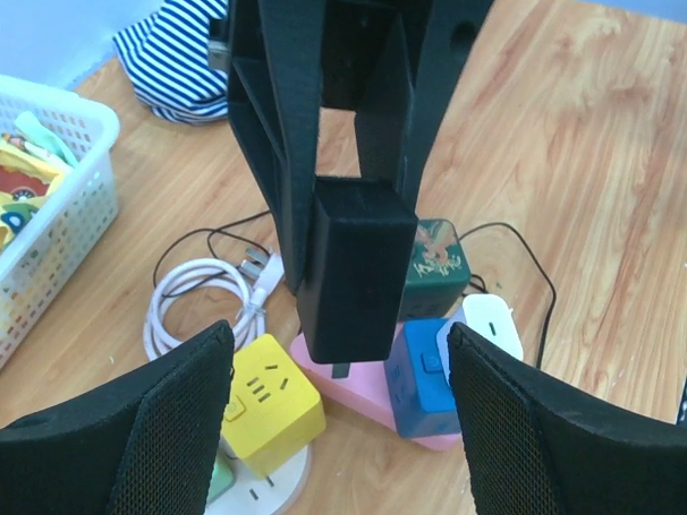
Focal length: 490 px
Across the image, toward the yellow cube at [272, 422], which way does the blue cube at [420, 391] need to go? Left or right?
left
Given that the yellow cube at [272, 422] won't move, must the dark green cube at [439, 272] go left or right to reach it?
left
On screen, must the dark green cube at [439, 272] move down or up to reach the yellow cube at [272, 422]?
down
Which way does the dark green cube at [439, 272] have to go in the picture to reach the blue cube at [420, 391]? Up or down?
down
